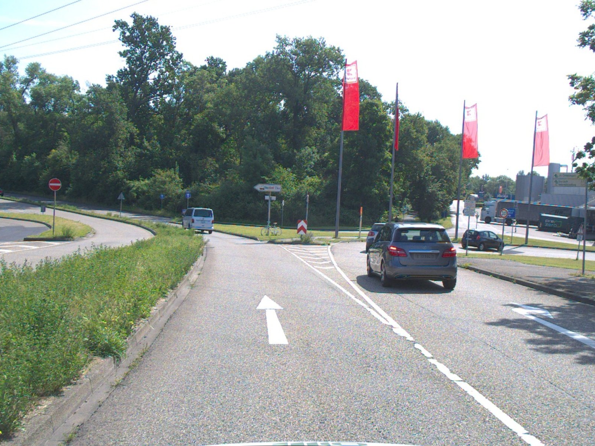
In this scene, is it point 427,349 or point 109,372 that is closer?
point 109,372

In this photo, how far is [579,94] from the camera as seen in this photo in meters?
14.3

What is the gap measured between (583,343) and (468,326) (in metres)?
1.67

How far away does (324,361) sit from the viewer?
6590 millimetres

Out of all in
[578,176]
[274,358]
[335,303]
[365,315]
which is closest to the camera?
[274,358]

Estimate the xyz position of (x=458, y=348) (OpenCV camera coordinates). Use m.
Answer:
(2.01, 1.49, 7.57)

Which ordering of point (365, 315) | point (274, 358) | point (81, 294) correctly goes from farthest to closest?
1. point (365, 315)
2. point (81, 294)
3. point (274, 358)

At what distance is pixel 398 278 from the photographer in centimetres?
1378

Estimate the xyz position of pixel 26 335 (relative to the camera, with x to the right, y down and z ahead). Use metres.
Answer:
(-2.16, 0.85, 4.76)

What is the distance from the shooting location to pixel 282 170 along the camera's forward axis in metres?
75.1

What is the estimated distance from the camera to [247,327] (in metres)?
8.66

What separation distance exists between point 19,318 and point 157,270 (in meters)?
8.42

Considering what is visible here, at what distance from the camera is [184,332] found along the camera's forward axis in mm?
8123

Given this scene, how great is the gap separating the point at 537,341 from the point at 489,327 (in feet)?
3.43

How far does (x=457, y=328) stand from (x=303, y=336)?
2535 mm

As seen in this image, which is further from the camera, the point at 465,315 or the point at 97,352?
the point at 465,315

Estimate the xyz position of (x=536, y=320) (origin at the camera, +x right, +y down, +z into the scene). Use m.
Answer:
(3.97, 1.55, 10.04)

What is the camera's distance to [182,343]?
7500mm

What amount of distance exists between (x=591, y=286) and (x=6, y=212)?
78728 millimetres

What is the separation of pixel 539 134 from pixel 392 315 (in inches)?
1952

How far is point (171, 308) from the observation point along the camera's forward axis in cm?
1021

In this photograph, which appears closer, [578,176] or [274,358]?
[274,358]

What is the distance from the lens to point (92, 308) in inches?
263
